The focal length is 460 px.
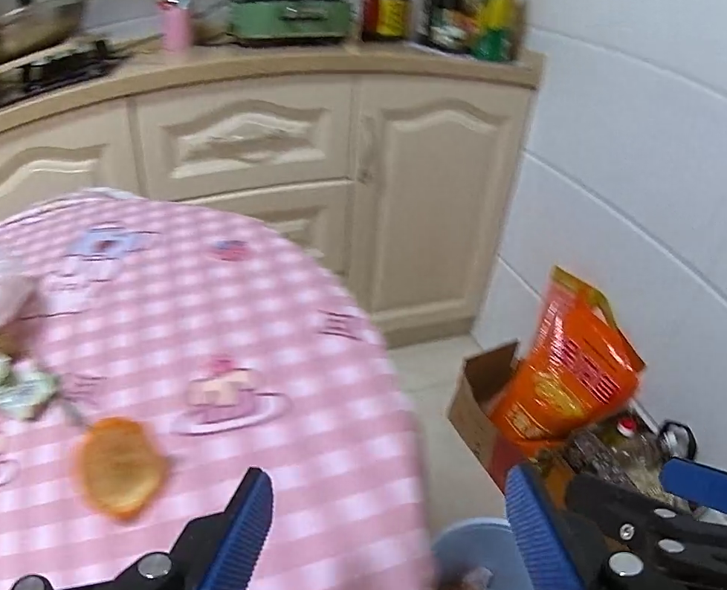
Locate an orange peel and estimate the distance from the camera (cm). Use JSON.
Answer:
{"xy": [120, 467], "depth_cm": 16.3}

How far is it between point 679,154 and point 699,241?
0.151 m

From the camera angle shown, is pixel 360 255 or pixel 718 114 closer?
pixel 718 114

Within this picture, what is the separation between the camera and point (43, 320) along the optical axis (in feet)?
0.867

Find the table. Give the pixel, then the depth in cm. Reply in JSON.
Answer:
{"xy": [309, 322], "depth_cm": 27.2}

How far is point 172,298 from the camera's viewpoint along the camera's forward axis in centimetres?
28.7

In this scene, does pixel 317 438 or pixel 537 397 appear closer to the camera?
pixel 317 438

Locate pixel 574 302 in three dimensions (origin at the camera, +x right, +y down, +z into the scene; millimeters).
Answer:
(429, 7, 869)

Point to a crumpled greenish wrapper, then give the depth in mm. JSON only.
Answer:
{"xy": [4, 382], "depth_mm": 210}

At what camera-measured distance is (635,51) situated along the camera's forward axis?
63.8 cm

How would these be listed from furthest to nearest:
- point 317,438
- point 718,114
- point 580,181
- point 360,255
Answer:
point 360,255
point 580,181
point 718,114
point 317,438

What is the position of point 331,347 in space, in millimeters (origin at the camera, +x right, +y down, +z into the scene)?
(-18, 29, 255)

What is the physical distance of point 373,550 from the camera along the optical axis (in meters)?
0.161

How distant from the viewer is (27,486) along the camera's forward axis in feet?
0.546

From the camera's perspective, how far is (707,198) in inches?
22.70

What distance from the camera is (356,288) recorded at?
1096 mm

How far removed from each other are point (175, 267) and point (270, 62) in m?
0.562

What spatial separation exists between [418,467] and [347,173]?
78.2cm

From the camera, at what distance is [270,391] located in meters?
0.227

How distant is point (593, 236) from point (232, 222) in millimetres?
742
